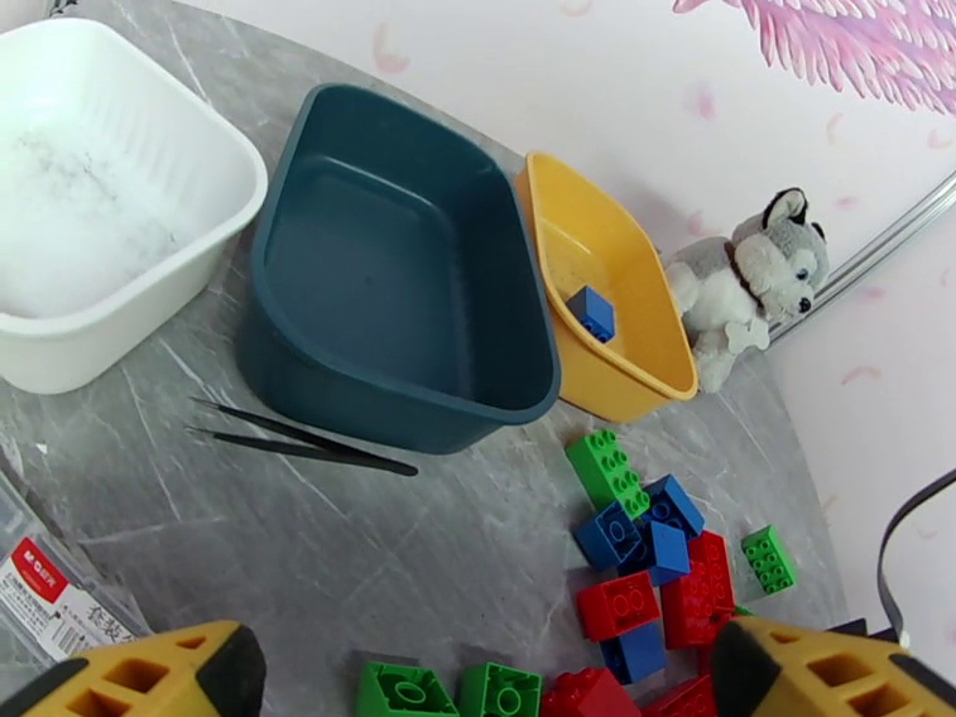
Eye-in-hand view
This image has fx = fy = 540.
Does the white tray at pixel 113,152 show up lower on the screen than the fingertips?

No.

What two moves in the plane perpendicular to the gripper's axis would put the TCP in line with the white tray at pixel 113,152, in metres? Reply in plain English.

Aligning the claw with the white tray at pixel 113,152 in the gripper's frame takes 0.229 metres left and 0.110 metres up.

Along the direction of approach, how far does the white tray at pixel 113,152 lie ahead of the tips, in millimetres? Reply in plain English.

The forward distance from the fingertips along the gripper's pointing direction to the white tray at pixel 113,152 is 212 millimetres.

